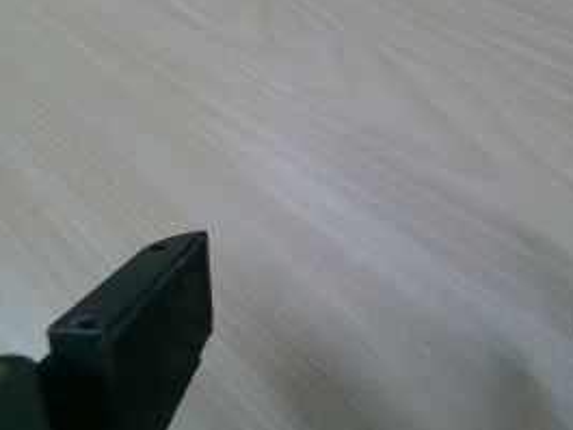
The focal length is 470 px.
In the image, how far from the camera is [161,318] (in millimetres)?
76

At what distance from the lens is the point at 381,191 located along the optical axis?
5.69 inches

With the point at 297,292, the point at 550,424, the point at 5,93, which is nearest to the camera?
the point at 550,424

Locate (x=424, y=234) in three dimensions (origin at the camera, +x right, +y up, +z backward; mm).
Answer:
(41, -6, -135)

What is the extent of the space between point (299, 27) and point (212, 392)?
140mm

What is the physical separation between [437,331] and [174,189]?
0.092 metres

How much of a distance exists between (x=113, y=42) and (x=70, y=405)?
16.8 centimetres

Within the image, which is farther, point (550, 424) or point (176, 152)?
point (176, 152)

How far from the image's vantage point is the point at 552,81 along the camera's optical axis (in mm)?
158

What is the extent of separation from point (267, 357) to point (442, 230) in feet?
0.201

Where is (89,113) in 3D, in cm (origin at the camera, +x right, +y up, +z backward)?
(-6.9, 3.6, -18.0)

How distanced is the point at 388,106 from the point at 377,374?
0.092 metres

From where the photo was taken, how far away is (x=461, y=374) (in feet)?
0.370

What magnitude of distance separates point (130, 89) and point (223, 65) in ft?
0.115

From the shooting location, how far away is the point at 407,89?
0.542 feet

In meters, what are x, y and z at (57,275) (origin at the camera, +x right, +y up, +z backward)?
(-0.066, -0.018, -0.146)

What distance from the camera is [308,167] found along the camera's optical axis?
153mm

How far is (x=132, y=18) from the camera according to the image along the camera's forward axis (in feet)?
0.675

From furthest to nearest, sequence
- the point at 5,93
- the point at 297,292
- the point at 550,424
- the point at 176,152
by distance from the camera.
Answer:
the point at 5,93
the point at 176,152
the point at 297,292
the point at 550,424

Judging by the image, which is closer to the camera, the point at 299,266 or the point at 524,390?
the point at 524,390

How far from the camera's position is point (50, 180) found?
6.52 inches

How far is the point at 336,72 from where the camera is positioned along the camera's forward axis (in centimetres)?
17.4
